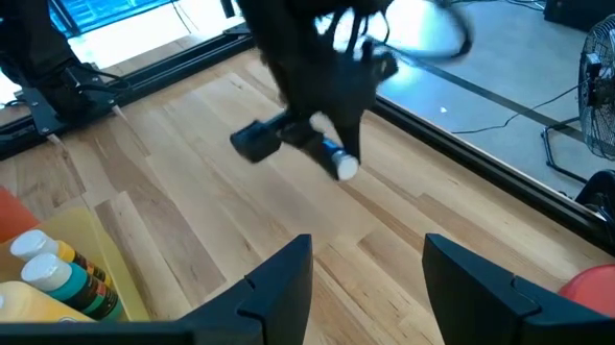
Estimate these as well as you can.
1. Where would you grab the larger yellow bottle at (28, 306), its right or left side, to pull it out toward the nearest side edge of the image?
left
2. If the photo were rotated a quarter turn counterclockwise, would the white cap at (47, 271) end up nearer the top or bottom?
bottom
3. To spot the white cap at (47, 271) near the end of an edge-to-edge sweep of the photo, should the sweep begin at the right or left edge?
right
4. Which way should the gripper move sideways to back away from the larger yellow bottle at (28, 306), right or left, from the camera's view?
right
